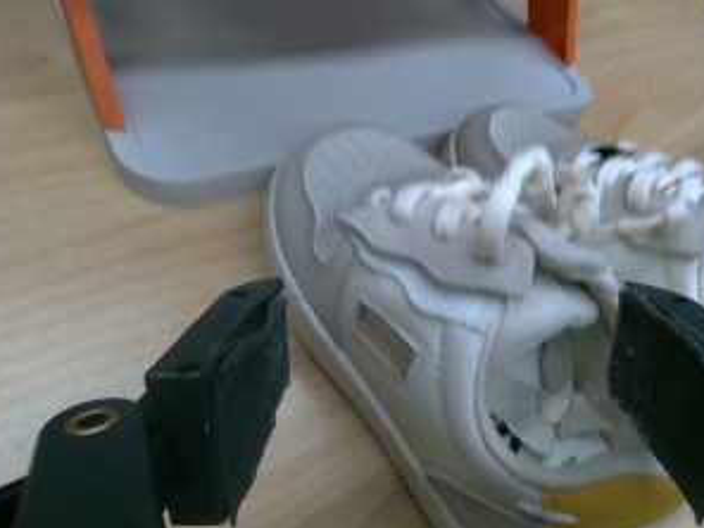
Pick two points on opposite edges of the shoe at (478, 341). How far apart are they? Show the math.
True span: about 7.5 cm
Endpoints: (358, 406), (609, 272)
Span in pixels = sqrt((609 - 358)^2 + (406 - 272)^2) = 285 px
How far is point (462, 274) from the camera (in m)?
0.120
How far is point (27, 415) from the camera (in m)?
0.138
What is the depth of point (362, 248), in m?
0.134
